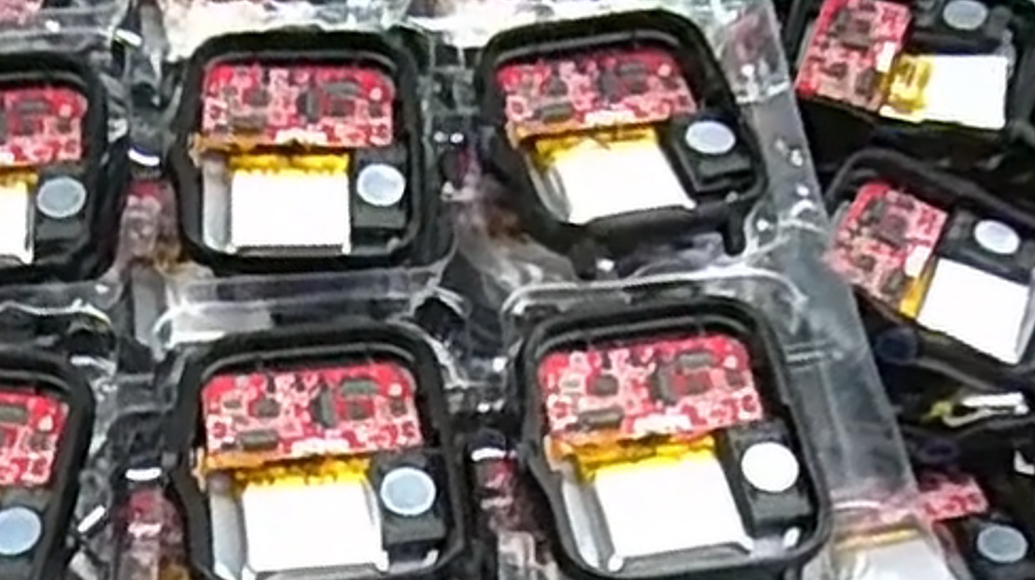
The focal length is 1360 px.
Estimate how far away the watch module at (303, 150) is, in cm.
21.4
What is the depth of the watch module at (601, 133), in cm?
21.1
